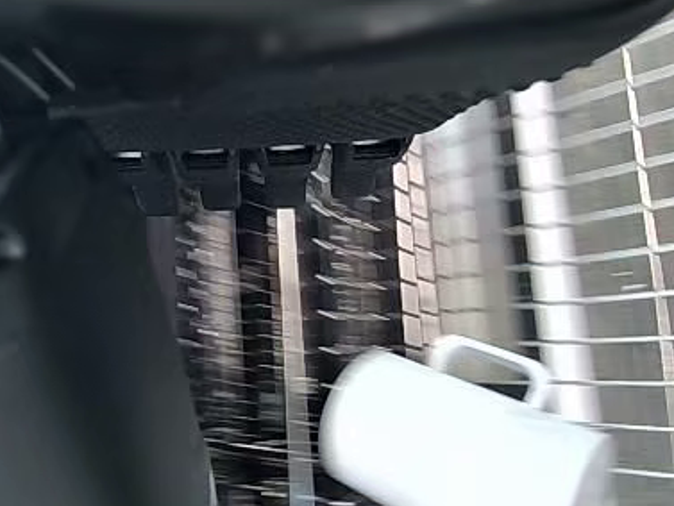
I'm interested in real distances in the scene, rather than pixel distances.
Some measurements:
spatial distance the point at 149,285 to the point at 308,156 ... 5.6cm
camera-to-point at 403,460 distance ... 25.8cm
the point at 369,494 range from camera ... 27.9cm
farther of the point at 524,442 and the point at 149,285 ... the point at 524,442
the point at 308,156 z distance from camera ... 11.1cm
